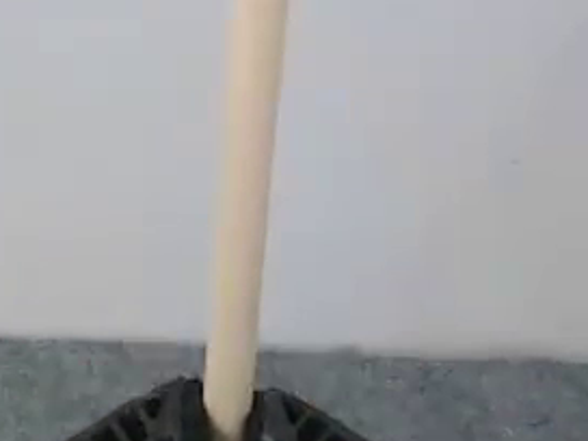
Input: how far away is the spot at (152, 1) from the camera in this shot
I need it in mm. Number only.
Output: 417
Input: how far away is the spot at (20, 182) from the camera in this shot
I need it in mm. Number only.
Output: 492
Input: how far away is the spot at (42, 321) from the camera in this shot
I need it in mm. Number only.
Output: 557
